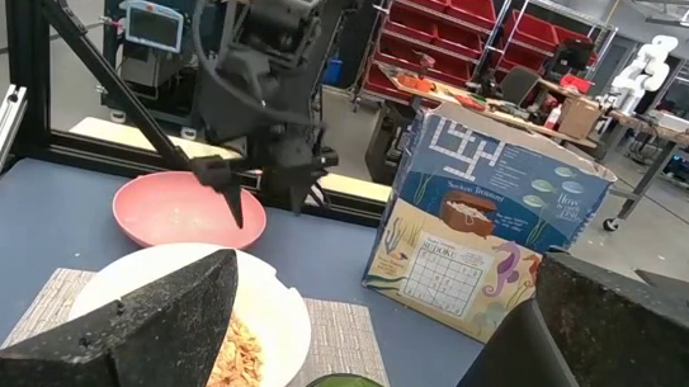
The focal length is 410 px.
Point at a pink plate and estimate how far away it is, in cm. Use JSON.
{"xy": [170, 209], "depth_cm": 56.0}
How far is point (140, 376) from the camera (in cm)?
6.6
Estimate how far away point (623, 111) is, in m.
2.97
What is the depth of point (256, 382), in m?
0.35
